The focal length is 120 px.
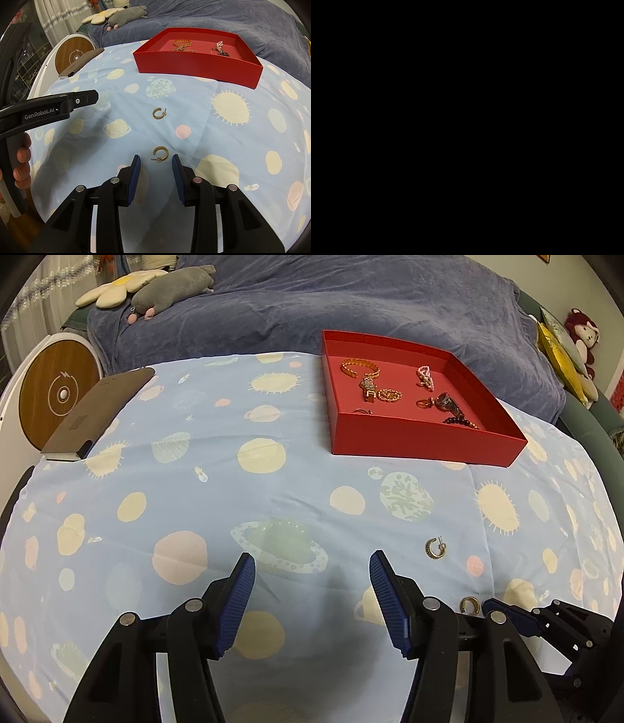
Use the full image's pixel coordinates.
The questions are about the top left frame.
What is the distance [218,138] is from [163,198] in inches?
3.61

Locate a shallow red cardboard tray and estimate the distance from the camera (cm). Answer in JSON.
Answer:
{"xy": [194, 62], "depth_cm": 17.2}

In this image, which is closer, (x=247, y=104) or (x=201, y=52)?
(x=247, y=104)

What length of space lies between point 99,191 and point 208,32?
450mm

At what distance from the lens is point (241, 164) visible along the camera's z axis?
0.344 feet

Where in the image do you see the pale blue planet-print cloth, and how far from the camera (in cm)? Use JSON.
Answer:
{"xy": [223, 136], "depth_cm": 12.9}

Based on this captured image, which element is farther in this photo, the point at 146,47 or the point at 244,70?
the point at 146,47

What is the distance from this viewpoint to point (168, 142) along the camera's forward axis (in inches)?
5.50

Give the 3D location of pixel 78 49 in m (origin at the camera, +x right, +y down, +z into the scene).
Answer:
(-0.722, -0.717, 0.771)

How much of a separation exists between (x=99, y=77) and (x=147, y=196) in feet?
0.961

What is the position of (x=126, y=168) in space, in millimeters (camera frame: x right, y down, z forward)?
(-25, 37, 98)

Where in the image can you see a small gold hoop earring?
(161, 153)

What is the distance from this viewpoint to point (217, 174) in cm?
10.7

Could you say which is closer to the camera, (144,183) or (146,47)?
(144,183)

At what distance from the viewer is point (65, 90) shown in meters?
0.294

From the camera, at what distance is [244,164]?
0.339 feet

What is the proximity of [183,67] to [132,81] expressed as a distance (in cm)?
10.1

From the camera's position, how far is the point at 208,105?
0.158m

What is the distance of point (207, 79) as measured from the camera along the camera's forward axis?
0.186 meters

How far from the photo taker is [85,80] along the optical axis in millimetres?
282
